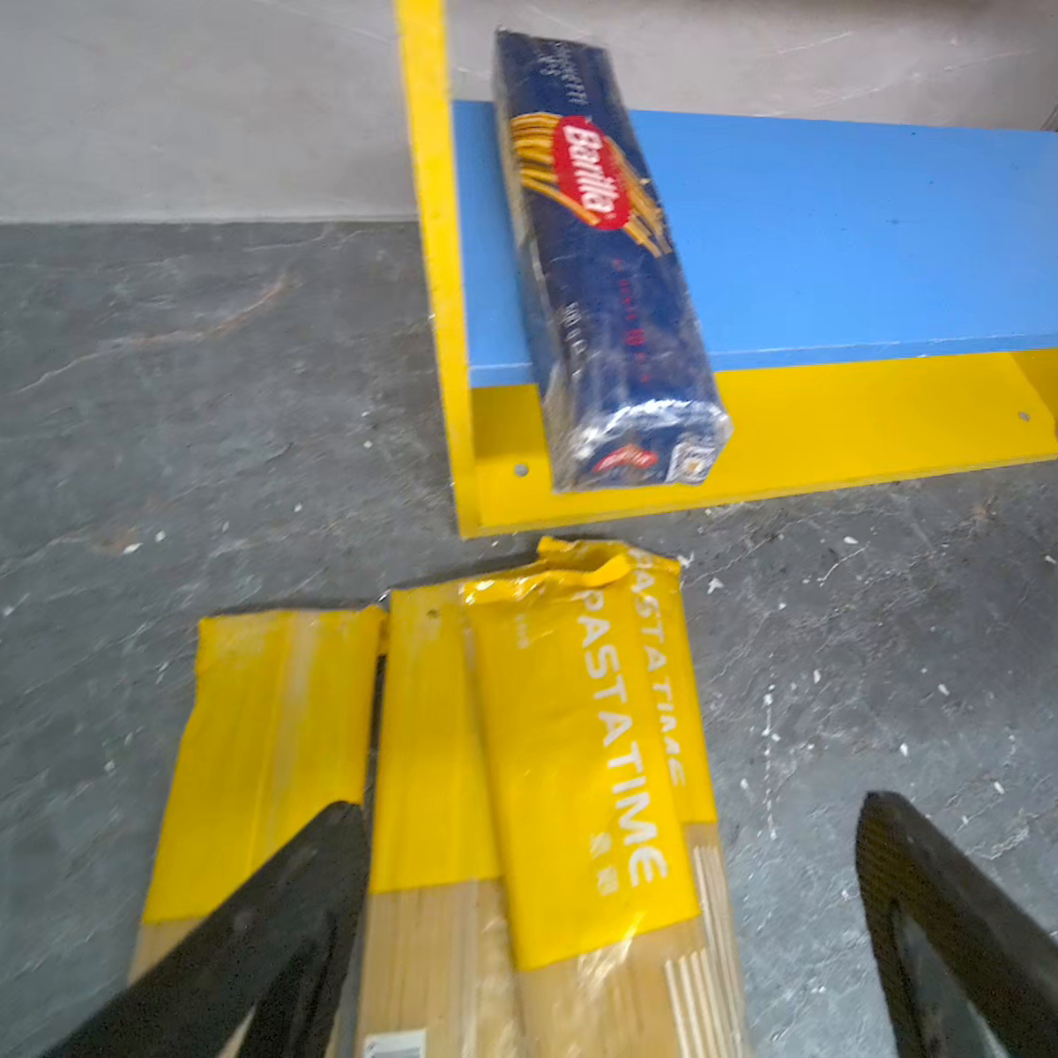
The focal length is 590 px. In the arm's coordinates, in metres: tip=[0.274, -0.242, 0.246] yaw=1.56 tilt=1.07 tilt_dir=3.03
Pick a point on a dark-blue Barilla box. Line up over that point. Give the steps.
Dark-blue Barilla box: pixel (606, 257)
Spot straight below the gripper: (532, 898)
Gap right in the image ≈ 0.007 m
Gap up in the image ≈ 0.197 m
Image right, in the arm's axes = (cos(yaw), sin(yaw)) = (cos(1.56), sin(1.56)) = (0.011, 1.000)
Image up, in the arm's axes = (-sin(yaw), cos(yaw)) = (-1.000, 0.011)
Move = gap right × image right + gap up × image up = 0.007 × (0.011, 1.000) + 0.197 × (-1.000, 0.011) = (-0.197, 0.009) m
New position = tip + move = (0.274, -0.242) + (-0.197, 0.009) = (0.077, -0.233) m
Length of the move = √((-0.197)² + 0.009²) = 0.197 m
Lined up to begin with (within 0.02 m)? 0.197 ≥ 0.02, so no
